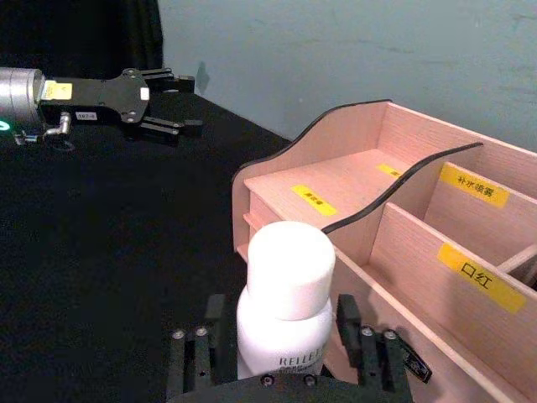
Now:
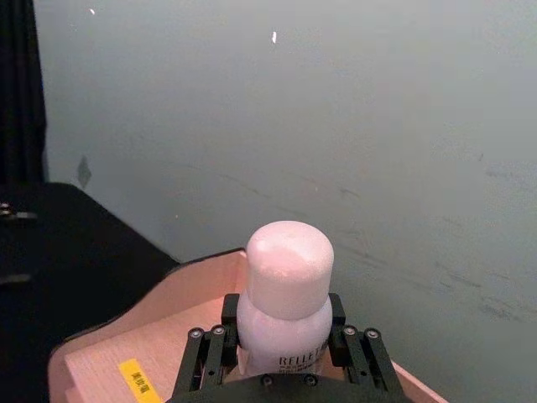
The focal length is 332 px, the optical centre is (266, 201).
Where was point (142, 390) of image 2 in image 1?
[317, 203]
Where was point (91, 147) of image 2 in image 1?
[207, 49]
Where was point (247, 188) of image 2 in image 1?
[384, 48]
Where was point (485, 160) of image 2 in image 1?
out of view
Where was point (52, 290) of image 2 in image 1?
[200, 164]
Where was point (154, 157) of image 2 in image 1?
[275, 41]
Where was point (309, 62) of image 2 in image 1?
out of view
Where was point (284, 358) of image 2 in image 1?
moved
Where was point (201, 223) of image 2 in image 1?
[328, 101]
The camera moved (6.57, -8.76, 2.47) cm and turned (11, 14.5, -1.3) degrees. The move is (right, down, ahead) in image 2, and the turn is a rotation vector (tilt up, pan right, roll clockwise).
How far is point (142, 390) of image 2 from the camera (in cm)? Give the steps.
Match in image 1: (317, 203)
Lens distortion: small
With the camera's turn undone = (317, 203) rotated by (-11, -14.5, 1.3) degrees = (232, 268)
Parallax in y = 268 - 390 = -122 px
Pixels from centre = 268 - 201 = 67 px
Depth = (focal length * move down - pixels from centre * move ahead) / parallax = (332 * (-8.76) - 67 * 2.47) / (-122) = (-2908.32 - 165.49) / (-122) = -3073.81 / (-122) = 25.2 cm
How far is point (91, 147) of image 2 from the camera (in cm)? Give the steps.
Match in image 1: (207, 49)
Lens distortion: small
With the camera's turn undone = (207, 49) rotated by (-11, -14.5, 1.3) degrees = (124, 110)
Parallax in y = 110 - 147 = -37 px
Pixels from centre = 110 - 201 = -91 px
Depth = (focal length * move down - pixels from centre * move ahead) / parallax = (332 * (-8.76) - (-91) * 2.47) / (-37) = (-2908.32 - (-224.77)) / (-37) = -2683.55 / (-37) = 72.5 cm
